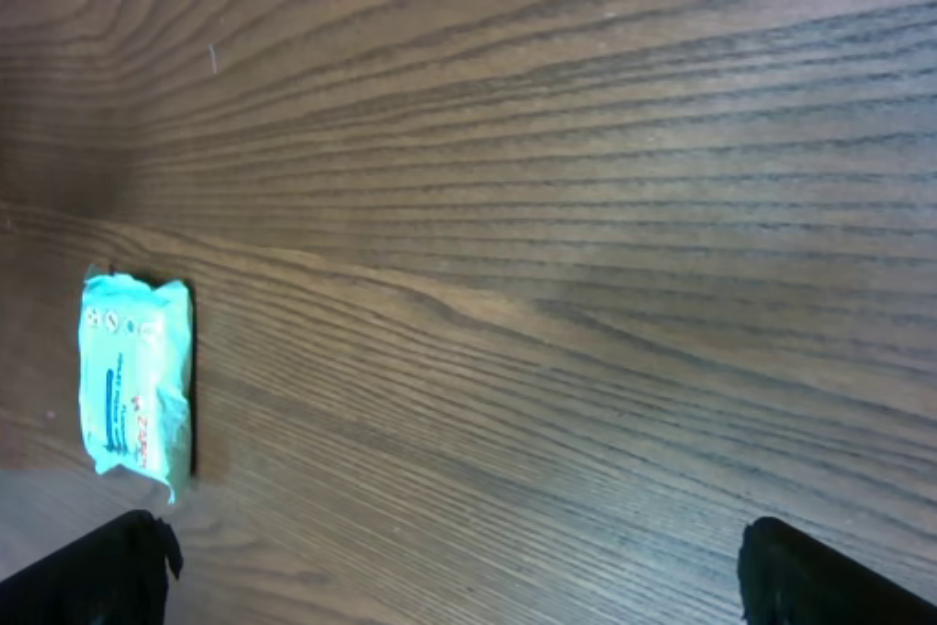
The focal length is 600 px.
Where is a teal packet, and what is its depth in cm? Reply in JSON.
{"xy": [136, 317], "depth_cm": 30.9}
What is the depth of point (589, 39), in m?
0.187
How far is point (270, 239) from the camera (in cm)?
27.6
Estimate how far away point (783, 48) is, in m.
0.162
